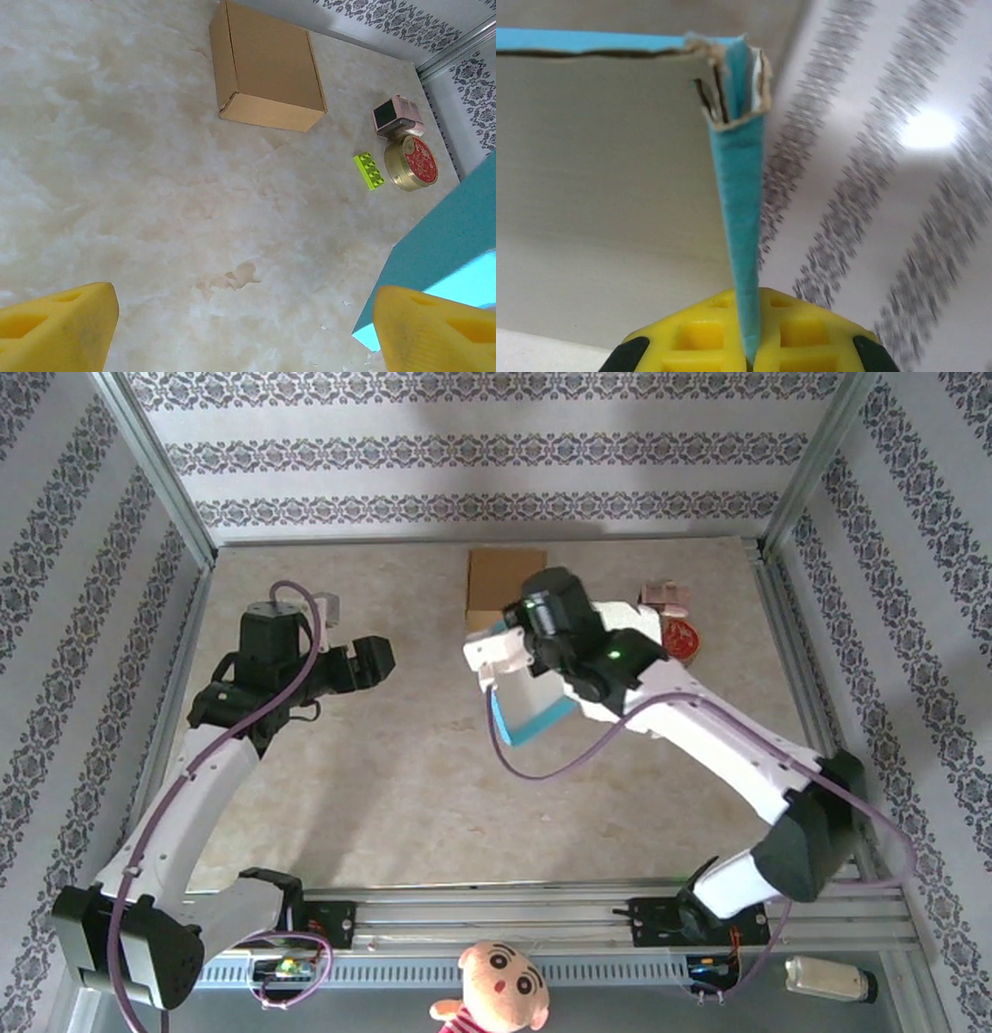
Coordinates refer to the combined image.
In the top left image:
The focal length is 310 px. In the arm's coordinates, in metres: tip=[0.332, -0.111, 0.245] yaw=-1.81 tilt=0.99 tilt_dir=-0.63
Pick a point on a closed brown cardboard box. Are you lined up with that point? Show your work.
Closed brown cardboard box: pixel (267, 66)
Going straight down, the gripper lands at: (117, 317)
Gap right in the image ≈ 0.130 m
Gap up in the image ≈ 0.315 m
Image right, in the arm's axes = (cos(yaw), sin(yaw)) = (cos(-1.81), sin(-1.81)) = (-0.237, -0.972)
Image up, in the arm's axes = (-sin(yaw), cos(yaw)) = (0.972, -0.237)
Move = gap right × image right + gap up × image up = 0.130 × (-0.237, -0.972) + 0.315 × (0.972, -0.237) = (0.275, -0.201) m
Goal = tip + move = (0.332, -0.111) + (0.275, -0.201) = (0.607, -0.312) m
Distance to move = √(0.275² + (-0.201)²) = 0.341 m
Lined up (within 0.02 m)? 0.341 ≥ 0.02, so no
